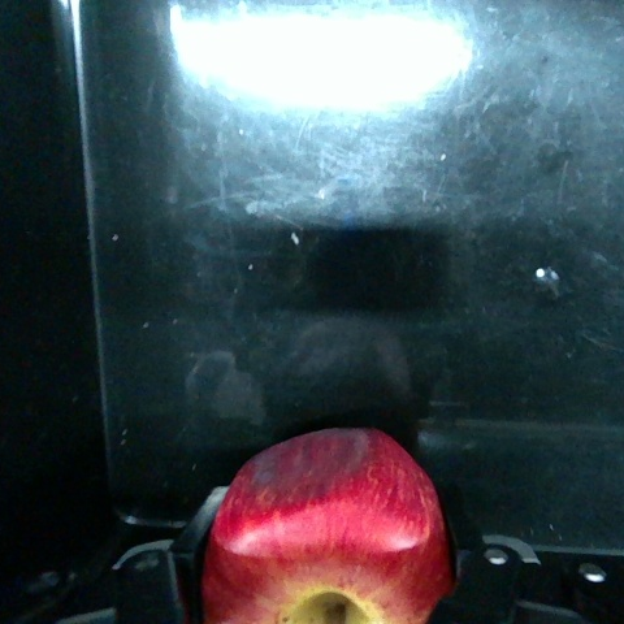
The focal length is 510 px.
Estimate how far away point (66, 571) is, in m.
0.106
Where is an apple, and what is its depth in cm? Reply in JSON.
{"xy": [329, 532], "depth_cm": 11.7}
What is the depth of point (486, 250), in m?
0.156
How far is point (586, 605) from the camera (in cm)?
9.5
